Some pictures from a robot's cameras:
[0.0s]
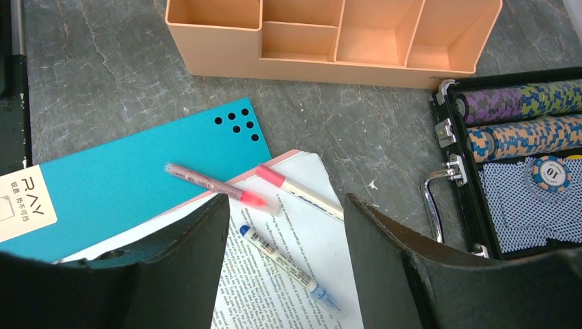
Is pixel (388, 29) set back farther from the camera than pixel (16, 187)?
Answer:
Yes
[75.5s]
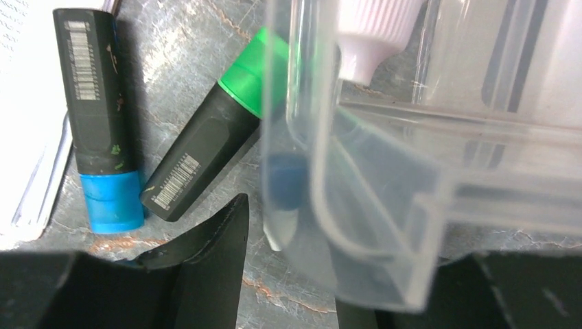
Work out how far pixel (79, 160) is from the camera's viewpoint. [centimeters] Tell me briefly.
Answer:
Roughly 14.1 centimetres.
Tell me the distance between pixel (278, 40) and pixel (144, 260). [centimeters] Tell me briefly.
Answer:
About 10.0 centimetres, straight-line.
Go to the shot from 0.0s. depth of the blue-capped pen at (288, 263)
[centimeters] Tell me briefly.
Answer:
28.7 centimetres or so.
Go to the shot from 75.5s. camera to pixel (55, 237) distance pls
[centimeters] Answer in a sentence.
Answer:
Its depth is about 16.9 centimetres.
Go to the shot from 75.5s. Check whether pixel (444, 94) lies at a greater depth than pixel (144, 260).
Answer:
Yes
